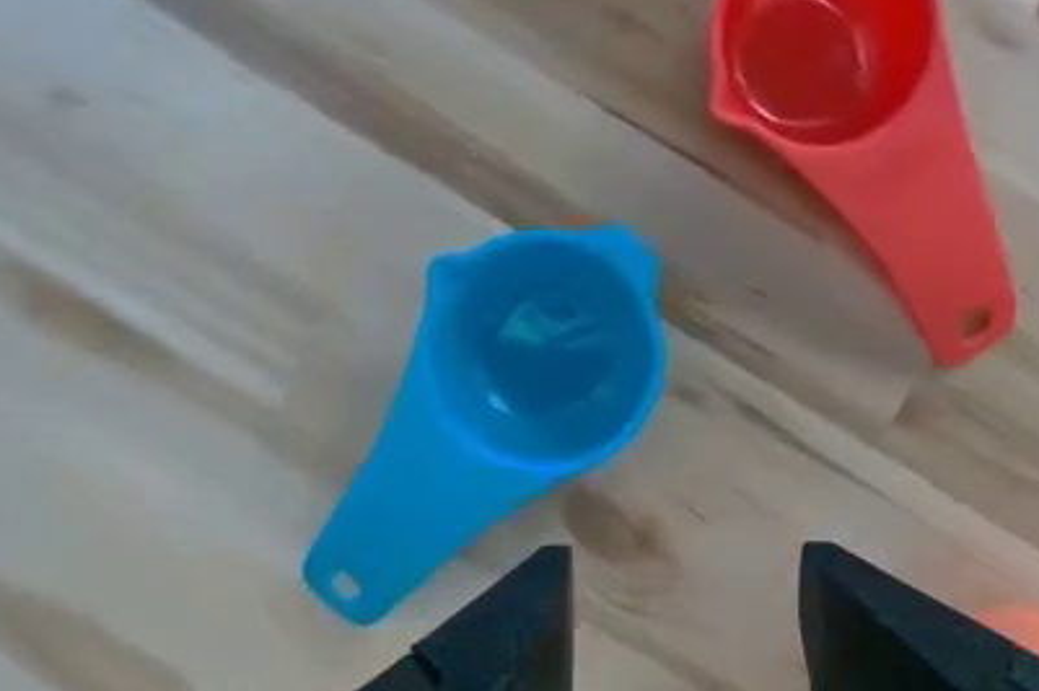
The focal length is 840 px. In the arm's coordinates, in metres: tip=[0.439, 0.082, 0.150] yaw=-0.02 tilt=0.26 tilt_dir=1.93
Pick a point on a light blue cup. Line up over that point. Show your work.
Light blue cup: pixel (535, 368)
Where the gripper would land: (699, 435)
Offset right in the picture ≈ -0.048 m
Offset up in the picture ≈ 0.021 m
Picture right, in the arm's axes = (cos(yaw), sin(yaw)) = (cos(-0.02), sin(-0.02)) = (1.000, -0.020)
Picture up, in the arm's axes = (-sin(yaw), cos(yaw)) = (0.020, 1.000)
Move = offset right × picture right + offset up × picture up = -0.048 × (1.000, -0.020) + 0.021 × (0.020, 1.000) = (-0.048, 0.022) m
Goal = tip + move = (0.439, 0.082) + (-0.048, 0.022) = (0.391, 0.104) m
Distance to move = √((-0.048)² + 0.022²) = 0.053 m
Already lined up (within 0.02 m)? 0.053 ≥ 0.02, so no
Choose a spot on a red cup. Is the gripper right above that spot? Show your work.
Red cup: pixel (835, 86)
Where the gripper would land: (699, 435)
Offset right in the picture ≈ 0.038 m
Offset up in the picture ≈ 0.103 m
Picture right, in the arm's axes = (cos(yaw), sin(yaw)) = (cos(-0.02), sin(-0.02)) = (1.000, -0.020)
Picture up, in the arm's axes = (-sin(yaw), cos(yaw)) = (0.020, 1.000)
Move = offset right × picture right + offset up × picture up = 0.038 × (1.000, -0.020) + 0.103 × (0.020, 1.000) = (0.040, 0.102) m
Goal = tip + move = (0.439, 0.082) + (0.040, 0.102) = (0.479, 0.184) m
Distance to move = √(0.040² + 0.102²) = 0.110 m
Lined up (within 0.02 m)? 0.110 ≥ 0.02, so no
